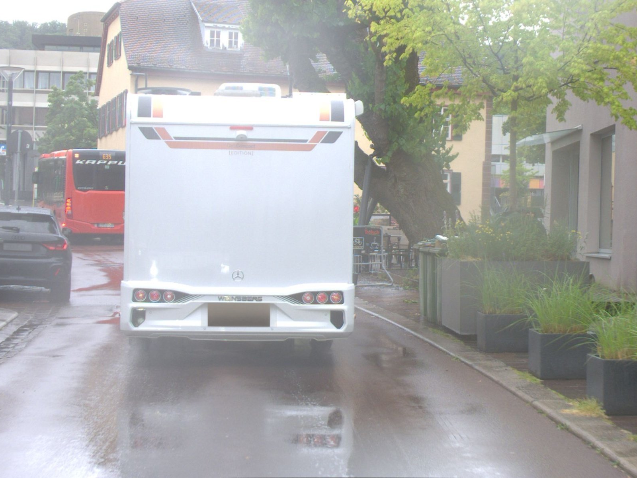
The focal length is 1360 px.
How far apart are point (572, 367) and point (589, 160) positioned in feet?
65.9

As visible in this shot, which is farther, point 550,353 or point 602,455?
point 550,353

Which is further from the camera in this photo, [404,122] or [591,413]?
[404,122]

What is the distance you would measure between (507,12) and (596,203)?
12903mm

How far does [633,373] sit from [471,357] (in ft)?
14.4

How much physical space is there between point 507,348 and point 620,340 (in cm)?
417

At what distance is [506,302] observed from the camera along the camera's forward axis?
1436 cm

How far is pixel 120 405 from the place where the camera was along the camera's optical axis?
10.5 metres

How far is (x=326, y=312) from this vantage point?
12.8 metres

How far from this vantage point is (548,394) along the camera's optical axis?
36.1 feet

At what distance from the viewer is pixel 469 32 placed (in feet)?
50.5

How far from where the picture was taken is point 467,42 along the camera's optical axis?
1637 centimetres

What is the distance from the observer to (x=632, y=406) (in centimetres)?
969

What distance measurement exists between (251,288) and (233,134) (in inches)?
56.6

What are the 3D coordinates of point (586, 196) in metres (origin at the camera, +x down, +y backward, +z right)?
(-0.98, -31.40, 6.18)

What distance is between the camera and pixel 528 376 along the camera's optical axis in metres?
12.2

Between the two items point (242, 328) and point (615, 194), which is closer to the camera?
point (242, 328)

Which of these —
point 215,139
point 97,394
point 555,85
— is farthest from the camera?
point 555,85

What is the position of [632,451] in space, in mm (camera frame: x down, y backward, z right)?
(1304, -8422, 1944)

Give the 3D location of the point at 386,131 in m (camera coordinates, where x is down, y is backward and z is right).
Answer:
(-1.99, -25.54, 1.27)

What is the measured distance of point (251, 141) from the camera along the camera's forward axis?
12770 mm

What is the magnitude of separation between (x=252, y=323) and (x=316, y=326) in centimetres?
61

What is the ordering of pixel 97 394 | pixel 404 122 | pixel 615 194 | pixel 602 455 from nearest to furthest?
pixel 602 455
pixel 97 394
pixel 404 122
pixel 615 194
